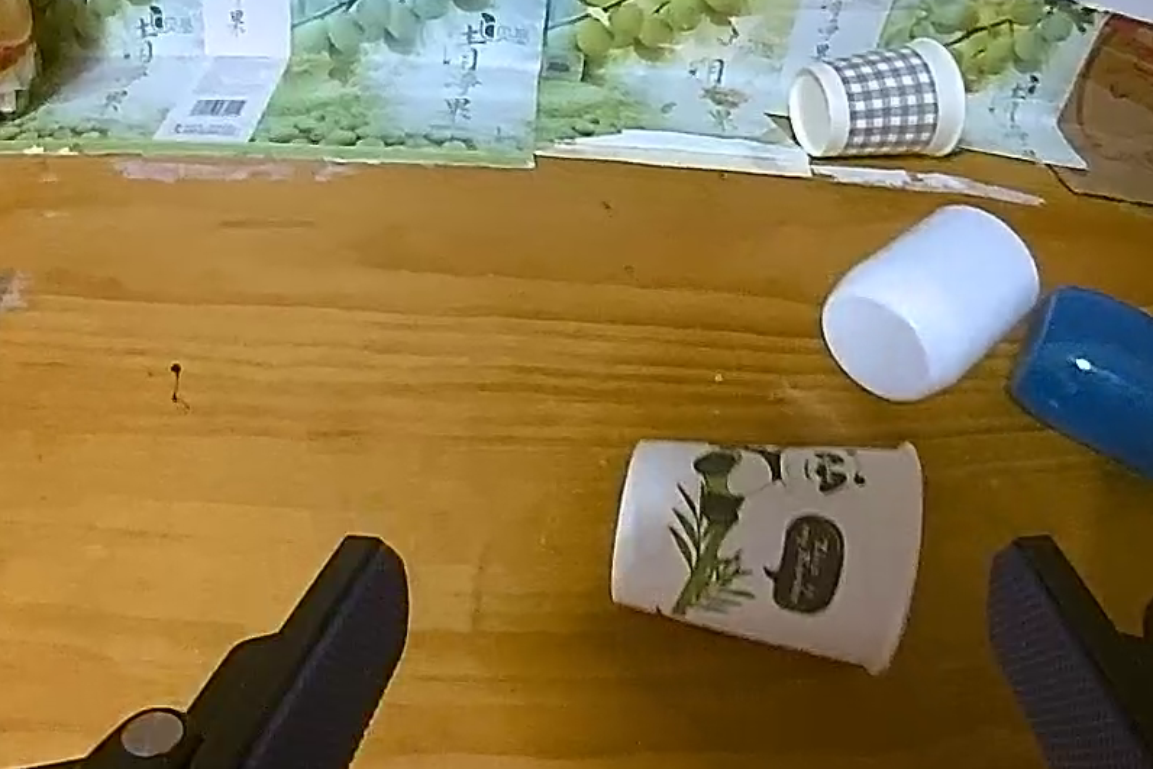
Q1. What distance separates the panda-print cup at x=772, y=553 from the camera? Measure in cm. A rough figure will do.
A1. About 24 centimeters.

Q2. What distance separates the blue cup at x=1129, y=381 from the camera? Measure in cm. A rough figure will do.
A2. About 33 centimeters.

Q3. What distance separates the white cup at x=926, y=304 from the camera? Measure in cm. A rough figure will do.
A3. About 34 centimeters.

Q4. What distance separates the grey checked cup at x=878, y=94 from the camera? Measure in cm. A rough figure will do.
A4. About 47 centimeters.

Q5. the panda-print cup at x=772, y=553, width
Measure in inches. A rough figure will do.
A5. Maybe 2 inches.

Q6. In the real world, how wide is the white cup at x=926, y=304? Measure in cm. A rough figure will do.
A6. 6 centimeters

